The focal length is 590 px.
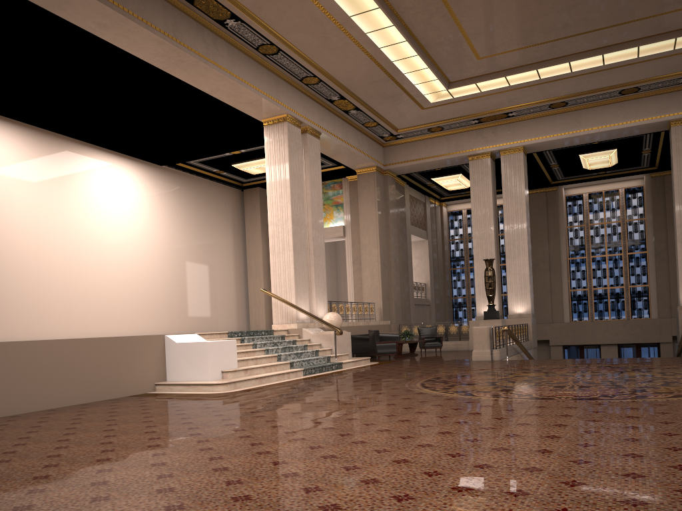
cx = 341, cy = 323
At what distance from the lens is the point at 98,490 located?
3.68 m

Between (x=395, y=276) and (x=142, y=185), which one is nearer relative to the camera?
(x=142, y=185)

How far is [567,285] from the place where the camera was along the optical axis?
24.3 meters

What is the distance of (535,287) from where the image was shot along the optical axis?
24761 mm

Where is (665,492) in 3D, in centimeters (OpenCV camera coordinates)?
(171, 89, 309)

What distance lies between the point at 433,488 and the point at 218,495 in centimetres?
125

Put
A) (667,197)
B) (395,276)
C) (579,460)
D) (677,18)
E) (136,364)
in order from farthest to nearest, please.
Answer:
(667,197) → (395,276) → (677,18) → (136,364) → (579,460)

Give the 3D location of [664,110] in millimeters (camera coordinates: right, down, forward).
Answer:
(9135, -6014, 16576)

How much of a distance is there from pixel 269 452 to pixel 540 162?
1931 centimetres

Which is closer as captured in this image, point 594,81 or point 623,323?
point 594,81

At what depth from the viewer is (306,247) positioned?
15.8m

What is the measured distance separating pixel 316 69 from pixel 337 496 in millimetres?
13086

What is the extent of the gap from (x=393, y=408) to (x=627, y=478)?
11.4 ft

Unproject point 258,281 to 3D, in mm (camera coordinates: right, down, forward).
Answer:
(-3092, -1543, 22059)

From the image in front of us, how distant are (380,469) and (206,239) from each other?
1779 centimetres

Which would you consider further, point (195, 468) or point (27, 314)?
point (27, 314)

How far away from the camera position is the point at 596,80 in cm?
1590

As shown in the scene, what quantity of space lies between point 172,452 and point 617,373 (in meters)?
7.46

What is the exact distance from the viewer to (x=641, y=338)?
74.6ft

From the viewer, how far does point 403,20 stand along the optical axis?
41.1 ft

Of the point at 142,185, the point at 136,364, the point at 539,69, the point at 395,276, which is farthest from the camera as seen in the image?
the point at 395,276

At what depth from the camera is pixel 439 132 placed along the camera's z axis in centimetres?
1935

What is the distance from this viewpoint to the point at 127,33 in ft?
34.2
